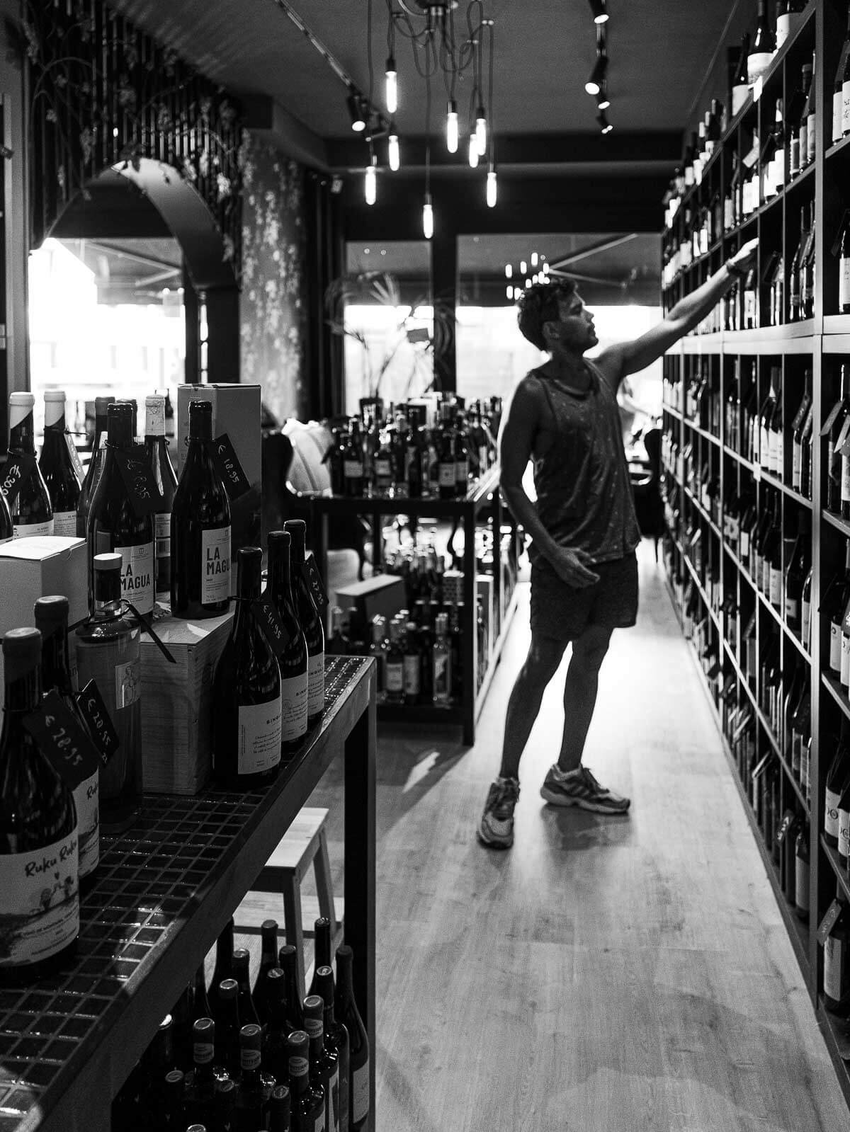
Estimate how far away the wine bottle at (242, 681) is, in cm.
144.2
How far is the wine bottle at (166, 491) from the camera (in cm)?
165.4
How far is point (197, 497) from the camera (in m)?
1.59
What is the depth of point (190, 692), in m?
1.38
